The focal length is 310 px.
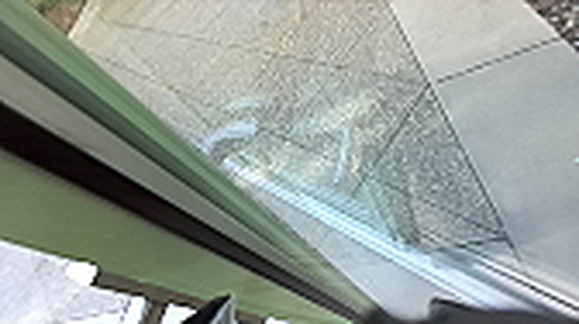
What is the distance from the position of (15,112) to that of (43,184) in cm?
4.2

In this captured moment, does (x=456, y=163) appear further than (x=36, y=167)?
Yes

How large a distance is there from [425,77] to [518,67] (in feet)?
0.996

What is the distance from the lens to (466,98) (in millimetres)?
1152

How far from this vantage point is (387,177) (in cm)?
119.6

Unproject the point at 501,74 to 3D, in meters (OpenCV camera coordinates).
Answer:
(0.757, -0.313, 1.109)

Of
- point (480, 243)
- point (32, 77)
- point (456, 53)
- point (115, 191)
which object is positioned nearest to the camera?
point (32, 77)

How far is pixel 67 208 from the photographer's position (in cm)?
18.1

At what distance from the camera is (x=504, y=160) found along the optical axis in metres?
1.041

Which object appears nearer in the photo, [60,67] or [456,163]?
[60,67]

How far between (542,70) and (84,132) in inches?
51.98

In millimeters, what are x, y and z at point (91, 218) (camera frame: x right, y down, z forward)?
(-123, 36, 193)

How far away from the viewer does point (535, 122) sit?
1.016 m

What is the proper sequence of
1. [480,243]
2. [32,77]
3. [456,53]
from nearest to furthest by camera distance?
[32,77], [480,243], [456,53]

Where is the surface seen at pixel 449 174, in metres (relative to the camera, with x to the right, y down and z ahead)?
(0.581, 0.044, 1.125)

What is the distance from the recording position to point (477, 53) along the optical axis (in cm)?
117.3

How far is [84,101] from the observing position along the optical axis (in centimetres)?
16.8

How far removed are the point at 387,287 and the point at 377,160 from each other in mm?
508

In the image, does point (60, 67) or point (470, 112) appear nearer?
point (60, 67)

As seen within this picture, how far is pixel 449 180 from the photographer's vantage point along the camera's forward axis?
1118 mm

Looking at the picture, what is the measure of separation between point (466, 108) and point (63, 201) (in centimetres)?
126.3

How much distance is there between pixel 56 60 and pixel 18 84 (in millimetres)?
25

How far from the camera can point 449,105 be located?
3.883 ft
